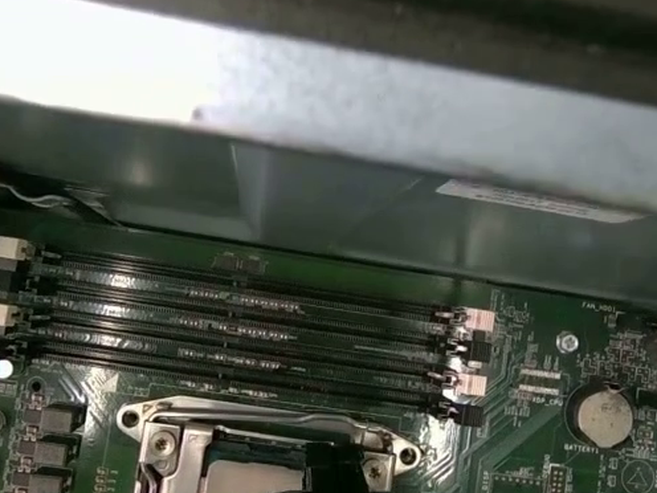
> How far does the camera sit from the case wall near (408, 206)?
9.7 cm
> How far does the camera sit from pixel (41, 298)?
16.2 cm
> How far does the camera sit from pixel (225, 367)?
17.2 cm
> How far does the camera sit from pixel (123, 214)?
17.1 cm
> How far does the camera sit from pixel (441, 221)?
10.8 cm
